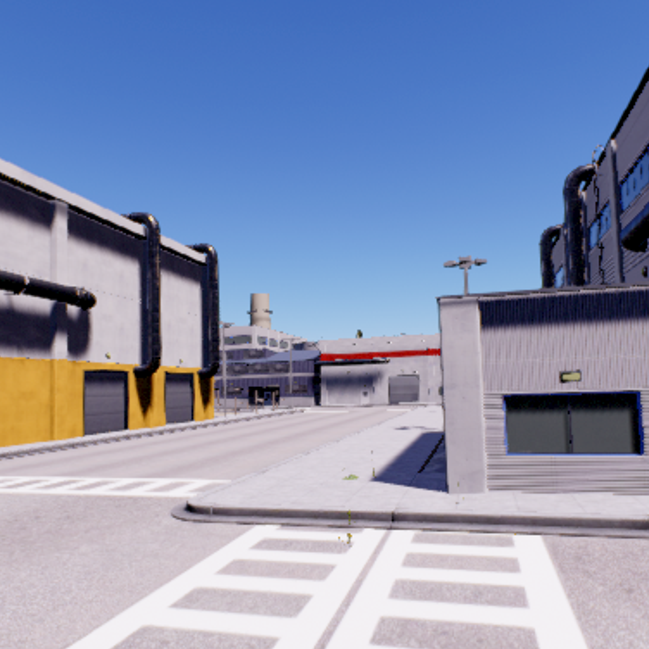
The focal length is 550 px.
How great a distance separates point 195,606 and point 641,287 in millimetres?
11905

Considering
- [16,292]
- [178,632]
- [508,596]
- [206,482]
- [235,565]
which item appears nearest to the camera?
[178,632]

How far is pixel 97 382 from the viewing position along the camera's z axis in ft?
127

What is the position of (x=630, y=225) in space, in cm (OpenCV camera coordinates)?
(1211, -385, 2202)

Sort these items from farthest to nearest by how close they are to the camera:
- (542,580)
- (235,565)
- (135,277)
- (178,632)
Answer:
(135,277) > (235,565) > (542,580) > (178,632)

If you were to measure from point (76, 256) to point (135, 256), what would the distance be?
678 centimetres

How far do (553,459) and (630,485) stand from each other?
177cm

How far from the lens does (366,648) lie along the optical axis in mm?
6103

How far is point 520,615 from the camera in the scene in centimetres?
686

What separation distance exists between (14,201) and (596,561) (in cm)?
3436

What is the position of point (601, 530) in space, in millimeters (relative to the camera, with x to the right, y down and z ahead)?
(5340, 4002, 10424)

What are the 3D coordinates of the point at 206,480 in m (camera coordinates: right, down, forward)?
(-3.96, 5.29, 18.27)

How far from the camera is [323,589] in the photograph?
7.97 metres

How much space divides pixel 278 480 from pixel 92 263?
2827cm

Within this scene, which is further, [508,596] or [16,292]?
[16,292]

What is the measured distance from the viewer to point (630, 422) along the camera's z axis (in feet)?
42.7

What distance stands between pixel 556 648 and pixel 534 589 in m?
1.82

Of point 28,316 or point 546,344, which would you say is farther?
point 28,316

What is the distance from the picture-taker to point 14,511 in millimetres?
14192

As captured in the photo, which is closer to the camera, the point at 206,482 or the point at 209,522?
the point at 209,522

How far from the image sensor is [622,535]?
33.2 feet

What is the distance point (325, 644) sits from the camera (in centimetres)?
622

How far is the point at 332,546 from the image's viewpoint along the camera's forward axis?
10.2 m
